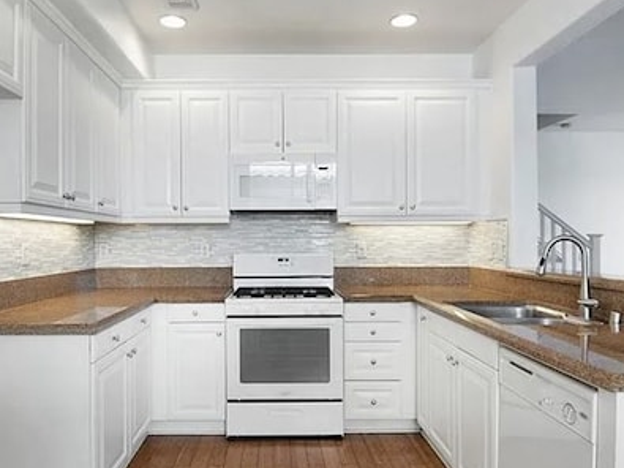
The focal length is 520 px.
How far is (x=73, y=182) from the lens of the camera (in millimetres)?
2626

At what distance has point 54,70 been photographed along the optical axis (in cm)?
238

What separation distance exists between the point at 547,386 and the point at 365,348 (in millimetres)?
1644

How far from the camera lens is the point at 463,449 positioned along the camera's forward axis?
2.47 metres

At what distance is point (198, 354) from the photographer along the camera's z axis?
3167mm

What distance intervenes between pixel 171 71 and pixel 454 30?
195 cm

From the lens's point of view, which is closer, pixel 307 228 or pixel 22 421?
pixel 22 421

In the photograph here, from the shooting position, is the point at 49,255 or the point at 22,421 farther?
the point at 49,255

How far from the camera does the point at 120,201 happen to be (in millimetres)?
3438

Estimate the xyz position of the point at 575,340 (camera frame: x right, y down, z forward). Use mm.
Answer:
(907, 368, 1818)

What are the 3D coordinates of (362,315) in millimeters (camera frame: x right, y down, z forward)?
(315, 513, 3265)

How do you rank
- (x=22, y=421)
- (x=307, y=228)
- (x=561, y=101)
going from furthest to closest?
(x=561, y=101) > (x=307, y=228) > (x=22, y=421)

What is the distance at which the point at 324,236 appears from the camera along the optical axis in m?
3.85

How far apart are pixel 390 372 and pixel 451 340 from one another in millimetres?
745

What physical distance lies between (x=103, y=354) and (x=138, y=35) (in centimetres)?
202

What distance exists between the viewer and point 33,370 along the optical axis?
210 centimetres

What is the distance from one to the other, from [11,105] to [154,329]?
1581mm

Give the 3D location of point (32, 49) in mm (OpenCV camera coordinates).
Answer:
(-1190, -782, 2152)

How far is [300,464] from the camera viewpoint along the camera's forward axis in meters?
2.84

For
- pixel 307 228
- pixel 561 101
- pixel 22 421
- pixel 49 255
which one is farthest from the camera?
pixel 561 101

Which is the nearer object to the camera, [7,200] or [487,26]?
[7,200]

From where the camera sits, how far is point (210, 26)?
3.18 m

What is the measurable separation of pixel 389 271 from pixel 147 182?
185 cm
